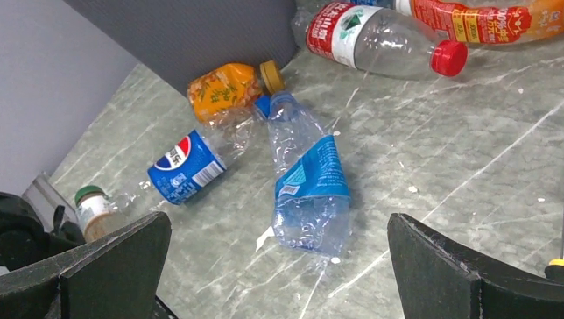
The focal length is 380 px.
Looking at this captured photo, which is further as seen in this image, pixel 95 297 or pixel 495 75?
pixel 495 75

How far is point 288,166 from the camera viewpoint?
0.403 meters

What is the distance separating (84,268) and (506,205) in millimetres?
302

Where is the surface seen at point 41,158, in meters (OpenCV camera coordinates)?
(-0.444, -0.002, 0.710)

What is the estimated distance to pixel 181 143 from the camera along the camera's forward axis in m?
0.460

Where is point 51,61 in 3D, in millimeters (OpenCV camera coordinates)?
(-401, -169, 674)

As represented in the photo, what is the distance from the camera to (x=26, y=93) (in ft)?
2.177

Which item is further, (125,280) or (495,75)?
(495,75)

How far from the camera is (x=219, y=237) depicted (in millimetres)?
424

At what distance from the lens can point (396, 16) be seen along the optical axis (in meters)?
0.384

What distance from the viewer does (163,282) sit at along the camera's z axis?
1.415 feet

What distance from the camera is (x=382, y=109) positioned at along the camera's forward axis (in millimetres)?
402

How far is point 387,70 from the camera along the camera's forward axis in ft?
1.295

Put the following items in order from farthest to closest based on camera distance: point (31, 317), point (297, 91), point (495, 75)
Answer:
point (297, 91), point (495, 75), point (31, 317)

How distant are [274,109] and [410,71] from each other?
0.148m

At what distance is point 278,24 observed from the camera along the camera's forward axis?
486mm

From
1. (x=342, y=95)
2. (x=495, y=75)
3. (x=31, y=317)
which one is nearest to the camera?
(x=31, y=317)

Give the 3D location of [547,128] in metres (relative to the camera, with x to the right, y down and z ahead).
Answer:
(0.220, -0.026, 0.306)

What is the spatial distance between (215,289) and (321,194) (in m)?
0.158

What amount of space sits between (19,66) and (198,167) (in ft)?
1.408

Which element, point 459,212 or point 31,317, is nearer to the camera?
point 31,317

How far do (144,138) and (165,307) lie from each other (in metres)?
0.292

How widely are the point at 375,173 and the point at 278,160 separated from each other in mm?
104
